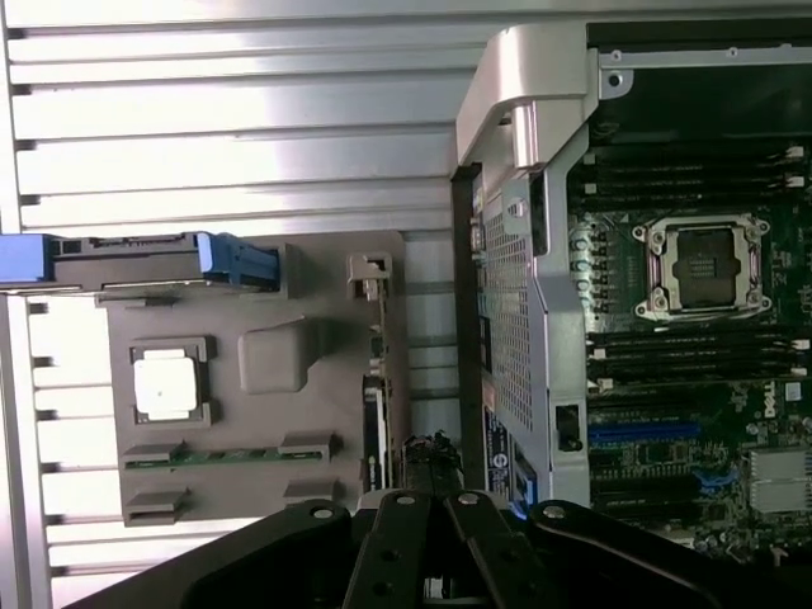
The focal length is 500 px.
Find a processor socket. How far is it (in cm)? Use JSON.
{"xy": [706, 256], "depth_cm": 35.7}
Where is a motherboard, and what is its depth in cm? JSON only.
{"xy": [692, 234], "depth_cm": 35.6}
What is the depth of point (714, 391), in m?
0.364
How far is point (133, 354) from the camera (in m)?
0.352
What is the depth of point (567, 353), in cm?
20.7
